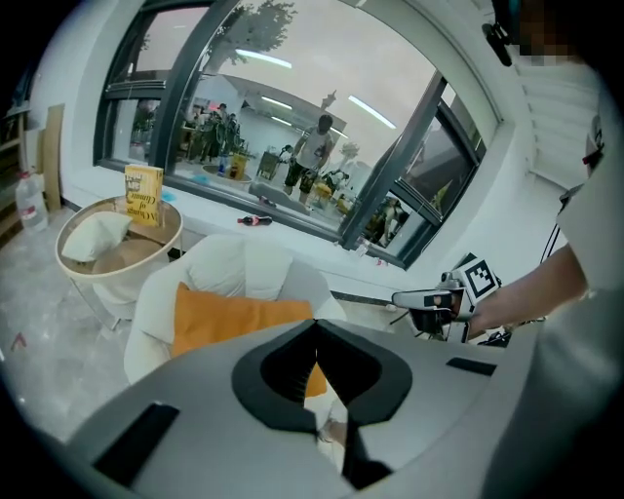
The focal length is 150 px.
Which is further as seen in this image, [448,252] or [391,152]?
[448,252]

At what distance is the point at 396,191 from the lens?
3.438 ft

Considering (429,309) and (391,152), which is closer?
(429,309)

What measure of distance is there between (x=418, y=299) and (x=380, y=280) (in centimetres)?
107.1

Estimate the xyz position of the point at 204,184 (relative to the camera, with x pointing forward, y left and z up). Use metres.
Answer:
(0.933, 0.848, 0.501)

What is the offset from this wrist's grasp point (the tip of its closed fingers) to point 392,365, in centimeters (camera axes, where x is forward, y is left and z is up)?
(-6.4, -2.3, 0.7)

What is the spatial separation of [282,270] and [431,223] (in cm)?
163.2

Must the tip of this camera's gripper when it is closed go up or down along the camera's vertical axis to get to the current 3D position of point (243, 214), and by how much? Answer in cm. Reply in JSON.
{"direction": "up", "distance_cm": 29.2}

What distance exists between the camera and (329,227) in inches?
53.85

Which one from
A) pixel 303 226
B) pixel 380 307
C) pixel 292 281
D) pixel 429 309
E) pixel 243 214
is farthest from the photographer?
pixel 380 307

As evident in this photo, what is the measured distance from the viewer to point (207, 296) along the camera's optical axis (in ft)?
1.26

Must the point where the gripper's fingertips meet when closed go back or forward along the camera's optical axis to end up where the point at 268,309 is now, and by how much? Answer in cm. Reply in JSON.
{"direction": "forward", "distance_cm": 38.0}

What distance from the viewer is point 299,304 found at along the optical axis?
1.969 feet

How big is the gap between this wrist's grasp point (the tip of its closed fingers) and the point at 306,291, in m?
0.59

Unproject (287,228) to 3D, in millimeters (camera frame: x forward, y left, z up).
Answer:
(1077, 198, 155)

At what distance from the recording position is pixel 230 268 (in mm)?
525

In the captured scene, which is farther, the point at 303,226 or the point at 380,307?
the point at 380,307

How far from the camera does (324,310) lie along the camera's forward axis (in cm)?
68.6

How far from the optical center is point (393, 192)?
1067mm

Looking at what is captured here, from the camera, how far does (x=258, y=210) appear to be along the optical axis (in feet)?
3.30

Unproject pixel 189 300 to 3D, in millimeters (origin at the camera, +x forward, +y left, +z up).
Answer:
(341, 360, -150)

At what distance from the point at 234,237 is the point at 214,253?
10.9 cm

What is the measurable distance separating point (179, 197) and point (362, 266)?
143.4 centimetres

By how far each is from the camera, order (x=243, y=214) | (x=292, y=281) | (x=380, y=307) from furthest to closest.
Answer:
(x=380, y=307)
(x=243, y=214)
(x=292, y=281)

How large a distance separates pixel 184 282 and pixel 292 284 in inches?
17.37

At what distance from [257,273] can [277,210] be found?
2.268 feet

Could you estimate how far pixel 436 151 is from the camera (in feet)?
3.13
